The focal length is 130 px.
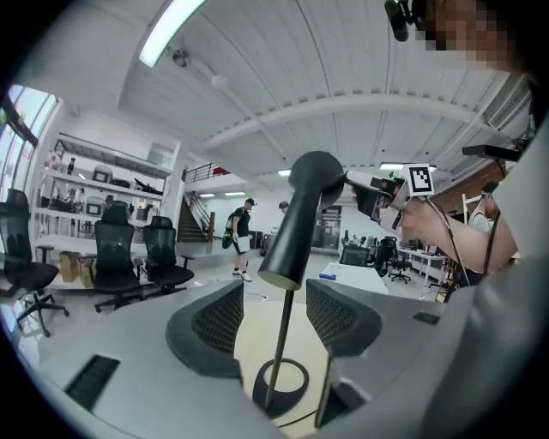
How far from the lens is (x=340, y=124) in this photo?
65.12 inches

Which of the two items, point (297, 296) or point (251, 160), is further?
point (251, 160)

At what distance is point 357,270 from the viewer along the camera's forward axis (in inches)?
50.63

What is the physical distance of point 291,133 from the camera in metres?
2.063

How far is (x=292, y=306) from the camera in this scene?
0.634m

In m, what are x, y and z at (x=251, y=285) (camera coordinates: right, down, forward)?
(-0.482, 1.333, 2.362)

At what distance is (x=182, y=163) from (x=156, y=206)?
3.243 ft

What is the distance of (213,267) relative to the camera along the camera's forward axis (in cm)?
287.1

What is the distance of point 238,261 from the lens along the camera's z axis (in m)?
2.750

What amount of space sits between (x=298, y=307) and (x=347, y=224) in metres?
5.152

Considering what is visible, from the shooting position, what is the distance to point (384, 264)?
216.0cm

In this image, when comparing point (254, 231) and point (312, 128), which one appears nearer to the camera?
point (312, 128)

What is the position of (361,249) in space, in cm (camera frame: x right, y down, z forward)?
(150.7, 56.6, 200.0)

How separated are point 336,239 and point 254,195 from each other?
153.49 inches

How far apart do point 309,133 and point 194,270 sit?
11.923ft

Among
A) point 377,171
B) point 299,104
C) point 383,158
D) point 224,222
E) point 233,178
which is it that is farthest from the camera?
point 224,222

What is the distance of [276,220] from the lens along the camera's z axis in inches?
191.79

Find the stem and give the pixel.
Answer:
[279, 361]
